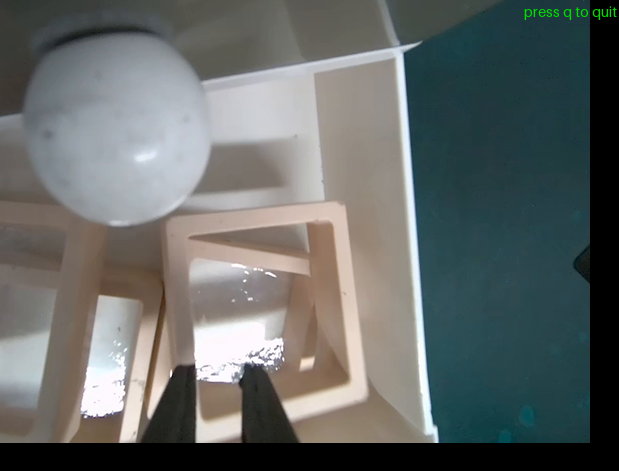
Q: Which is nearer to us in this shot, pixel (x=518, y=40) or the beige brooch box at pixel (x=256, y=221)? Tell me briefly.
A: The beige brooch box at pixel (x=256, y=221), it seems.
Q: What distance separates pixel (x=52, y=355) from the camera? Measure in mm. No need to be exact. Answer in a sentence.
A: It's 95 millimetres away.
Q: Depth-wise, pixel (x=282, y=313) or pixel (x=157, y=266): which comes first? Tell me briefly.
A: Looks like pixel (x=157, y=266).
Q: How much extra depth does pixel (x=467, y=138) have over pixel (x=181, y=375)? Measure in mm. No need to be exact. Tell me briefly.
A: Approximately 221 millimetres.
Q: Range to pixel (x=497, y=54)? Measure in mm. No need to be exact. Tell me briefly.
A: Depth: 314 millimetres.
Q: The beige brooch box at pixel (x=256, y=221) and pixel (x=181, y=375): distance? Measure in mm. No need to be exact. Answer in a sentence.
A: It's about 55 millimetres.
